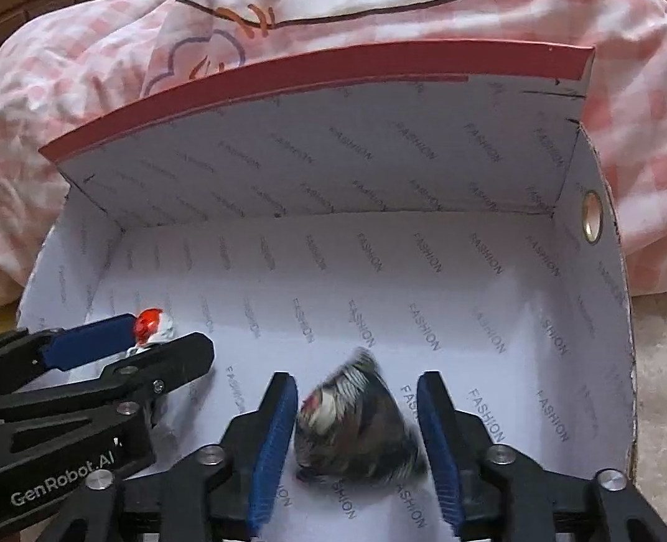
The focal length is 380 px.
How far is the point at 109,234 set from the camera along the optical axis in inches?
9.24

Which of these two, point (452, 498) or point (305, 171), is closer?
point (452, 498)

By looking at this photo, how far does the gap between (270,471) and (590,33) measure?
0.208 meters

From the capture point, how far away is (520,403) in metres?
0.128

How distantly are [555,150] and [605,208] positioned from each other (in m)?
0.036

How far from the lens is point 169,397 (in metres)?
0.170

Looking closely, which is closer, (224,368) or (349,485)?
(349,485)

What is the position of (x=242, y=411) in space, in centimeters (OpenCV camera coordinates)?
(-4.1, 6.1, 15.7)

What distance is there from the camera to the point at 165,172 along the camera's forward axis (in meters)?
0.187

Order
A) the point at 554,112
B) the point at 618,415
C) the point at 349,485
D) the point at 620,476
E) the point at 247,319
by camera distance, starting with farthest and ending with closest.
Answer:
1. the point at 247,319
2. the point at 349,485
3. the point at 554,112
4. the point at 618,415
5. the point at 620,476

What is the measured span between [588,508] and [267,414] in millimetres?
81

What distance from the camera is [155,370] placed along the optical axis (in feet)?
0.421

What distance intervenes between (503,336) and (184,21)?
0.260 metres

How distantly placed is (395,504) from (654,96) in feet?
0.690

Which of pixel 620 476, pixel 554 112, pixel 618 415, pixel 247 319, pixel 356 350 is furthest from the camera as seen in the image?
pixel 247 319

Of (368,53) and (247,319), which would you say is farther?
(247,319)

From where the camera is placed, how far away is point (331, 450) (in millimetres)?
117

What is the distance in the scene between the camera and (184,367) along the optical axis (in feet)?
0.474

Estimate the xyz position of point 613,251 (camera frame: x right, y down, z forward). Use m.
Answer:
(0.086, -0.007, 0.095)

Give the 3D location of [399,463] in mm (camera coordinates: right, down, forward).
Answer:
(23, 68, 122)

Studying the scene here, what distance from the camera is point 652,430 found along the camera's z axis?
115 mm

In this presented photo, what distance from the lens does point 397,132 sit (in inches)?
5.49

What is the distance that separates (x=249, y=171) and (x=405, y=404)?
5.02 inches
